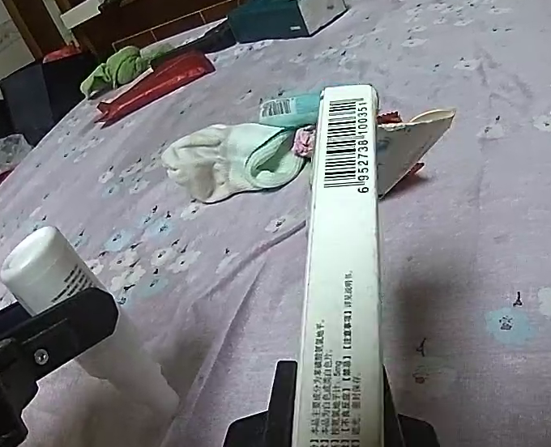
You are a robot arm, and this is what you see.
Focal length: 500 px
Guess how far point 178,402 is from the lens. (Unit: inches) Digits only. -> 9.0
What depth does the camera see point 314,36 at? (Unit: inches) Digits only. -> 23.6
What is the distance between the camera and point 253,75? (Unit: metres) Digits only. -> 0.559
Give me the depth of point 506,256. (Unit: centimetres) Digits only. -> 22.1
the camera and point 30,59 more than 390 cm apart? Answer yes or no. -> No.
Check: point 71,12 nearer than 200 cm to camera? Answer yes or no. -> Yes.
